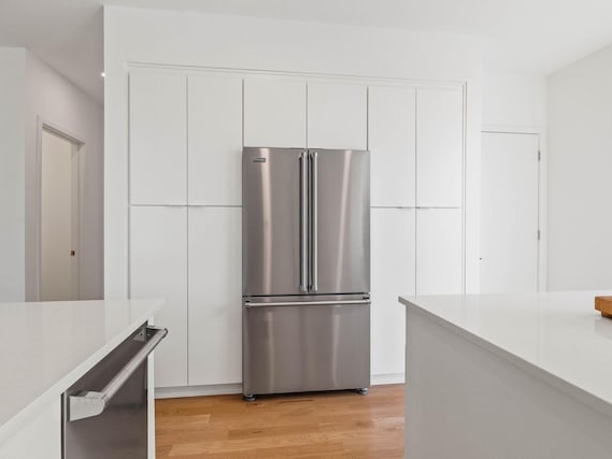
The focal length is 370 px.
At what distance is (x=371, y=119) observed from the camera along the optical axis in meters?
2.83

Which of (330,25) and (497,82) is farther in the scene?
(497,82)

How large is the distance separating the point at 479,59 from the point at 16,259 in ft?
13.6

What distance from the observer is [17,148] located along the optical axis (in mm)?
3192

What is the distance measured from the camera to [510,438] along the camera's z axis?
903mm

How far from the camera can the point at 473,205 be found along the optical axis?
2970 mm

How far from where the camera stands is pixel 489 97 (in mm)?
3578

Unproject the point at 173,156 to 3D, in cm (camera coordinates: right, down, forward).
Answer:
(-93, -51, 263)

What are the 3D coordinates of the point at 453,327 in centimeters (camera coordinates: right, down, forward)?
(45, 30, 113)

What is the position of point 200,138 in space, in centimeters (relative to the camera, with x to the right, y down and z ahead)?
(-74, -65, 265)

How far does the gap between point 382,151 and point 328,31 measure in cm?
97

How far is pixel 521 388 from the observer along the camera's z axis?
0.87 m

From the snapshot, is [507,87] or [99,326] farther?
[507,87]

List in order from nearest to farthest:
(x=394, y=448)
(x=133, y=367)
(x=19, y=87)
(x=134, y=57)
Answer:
1. (x=133, y=367)
2. (x=394, y=448)
3. (x=134, y=57)
4. (x=19, y=87)

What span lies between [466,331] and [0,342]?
120cm

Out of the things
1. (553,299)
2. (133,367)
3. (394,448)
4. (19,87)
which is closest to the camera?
(133,367)

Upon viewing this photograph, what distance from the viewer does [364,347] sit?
2694mm

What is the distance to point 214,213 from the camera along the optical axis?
2669 mm

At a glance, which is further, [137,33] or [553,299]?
[137,33]

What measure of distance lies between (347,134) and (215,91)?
1.00 m

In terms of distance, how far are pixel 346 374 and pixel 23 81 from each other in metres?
3.57

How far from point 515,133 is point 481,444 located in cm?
339

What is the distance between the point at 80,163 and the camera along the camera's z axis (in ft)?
13.8
